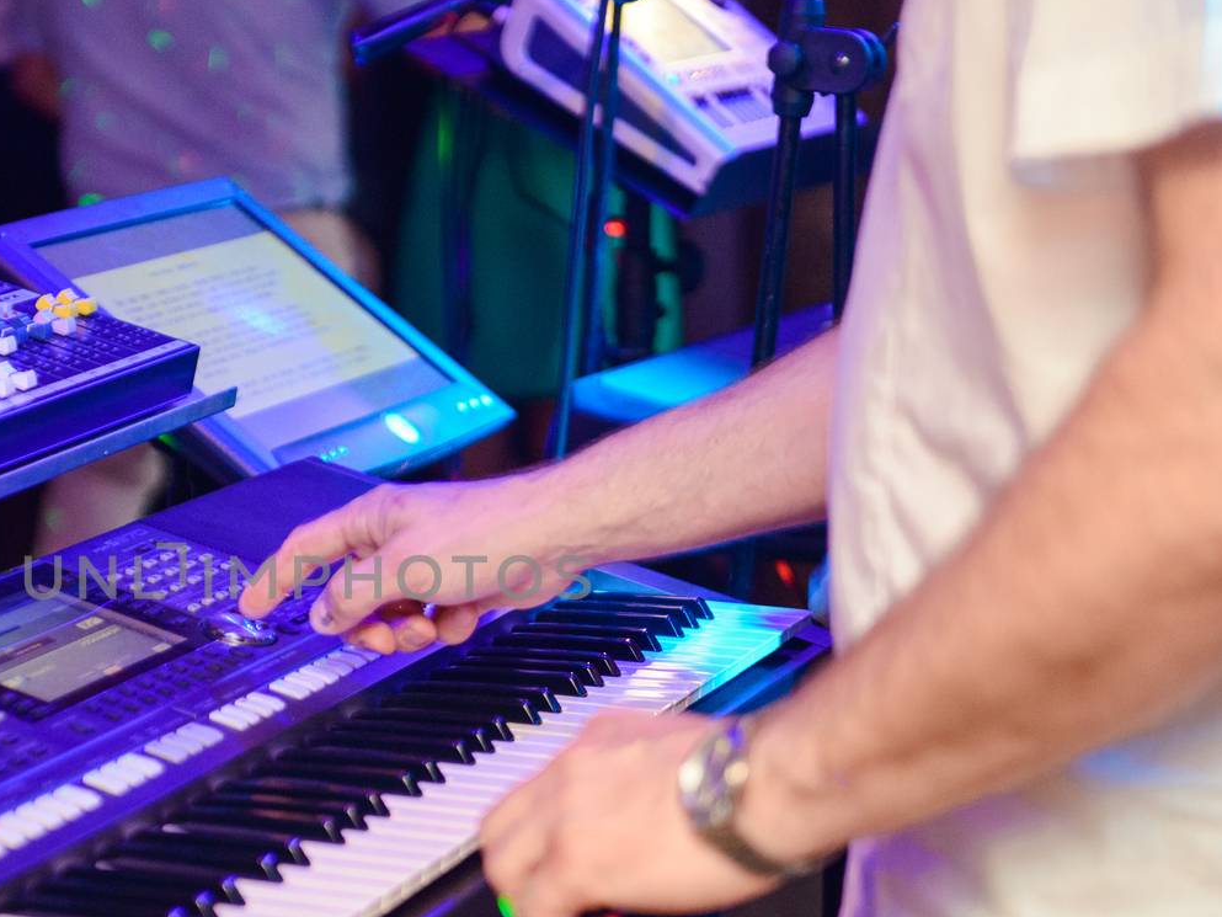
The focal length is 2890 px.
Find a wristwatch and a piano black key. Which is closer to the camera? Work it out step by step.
Wristwatch: pixel (722, 800), depth: about 115.6 cm
Piano black key: pixel (101, 913), depth: about 128.0 cm
Comparison: 115.6 < 128.0
Answer: wristwatch
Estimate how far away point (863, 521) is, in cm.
123.5
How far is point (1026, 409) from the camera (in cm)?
115.3
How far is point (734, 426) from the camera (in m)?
1.473
